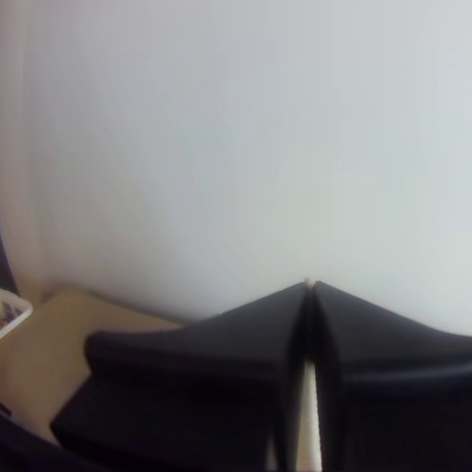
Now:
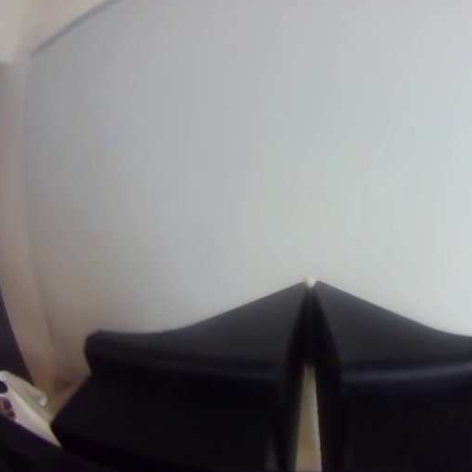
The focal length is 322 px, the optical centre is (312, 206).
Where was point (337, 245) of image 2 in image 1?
[332, 145]
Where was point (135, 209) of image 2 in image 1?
[134, 107]
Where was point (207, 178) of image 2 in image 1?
[210, 75]
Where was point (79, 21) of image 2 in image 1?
out of view
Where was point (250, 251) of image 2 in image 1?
[246, 147]
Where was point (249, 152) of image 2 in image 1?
[253, 51]
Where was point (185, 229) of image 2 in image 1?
[183, 125]
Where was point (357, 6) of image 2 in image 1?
out of view
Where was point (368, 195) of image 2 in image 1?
[367, 100]
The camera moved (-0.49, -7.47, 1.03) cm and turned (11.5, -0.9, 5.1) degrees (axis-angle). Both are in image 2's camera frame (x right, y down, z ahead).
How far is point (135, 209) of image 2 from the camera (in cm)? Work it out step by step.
Match in image 1: (134, 107)
Lens distortion: too large to triangulate
Estimated depth ≈ 72.6 cm
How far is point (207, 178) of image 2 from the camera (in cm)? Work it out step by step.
Match in image 1: (210, 75)
Lens distortion: too large to triangulate
Estimated depth ≈ 68.3 cm
